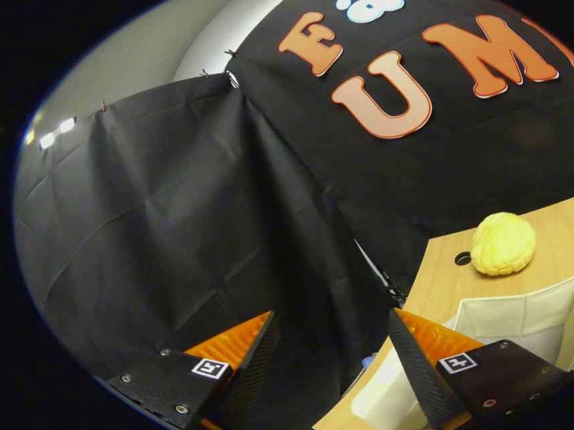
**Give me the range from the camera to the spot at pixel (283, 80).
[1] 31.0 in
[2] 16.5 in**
[1] 31.0 in

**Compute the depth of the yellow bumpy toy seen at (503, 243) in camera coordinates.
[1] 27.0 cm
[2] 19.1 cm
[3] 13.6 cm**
[1] 27.0 cm

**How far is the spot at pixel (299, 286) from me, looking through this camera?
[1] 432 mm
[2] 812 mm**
[2] 812 mm

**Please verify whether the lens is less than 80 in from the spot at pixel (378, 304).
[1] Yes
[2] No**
[1] Yes

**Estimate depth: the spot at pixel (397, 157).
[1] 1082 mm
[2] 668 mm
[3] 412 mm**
[2] 668 mm

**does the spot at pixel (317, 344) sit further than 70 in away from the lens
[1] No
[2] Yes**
[1] No

